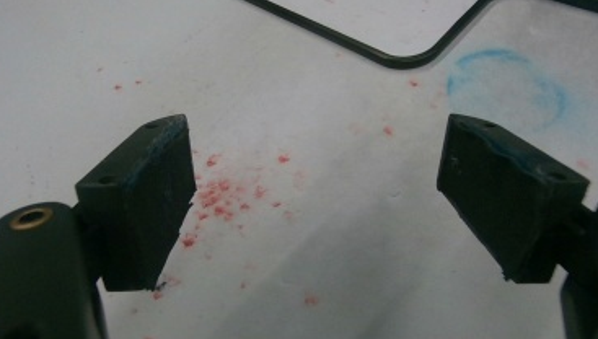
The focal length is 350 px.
Taking depth into account, the point at (297, 4) and the point at (108, 139) are 12.6 centimetres apart.
Seen from the camera, of the point at (57, 87) and the point at (108, 139) the further one is the point at (57, 87).
Measured from the camera, the farther of the point at (395, 171) and the point at (297, 4) is the point at (297, 4).
From the point at (546, 93) to the point at (395, 171) it is 7.3 centimetres.
Of the point at (546, 93) and the point at (193, 26), the one sitting further away is the point at (193, 26).
The image puts the point at (116, 134) at a depth of 17.6 centimetres.
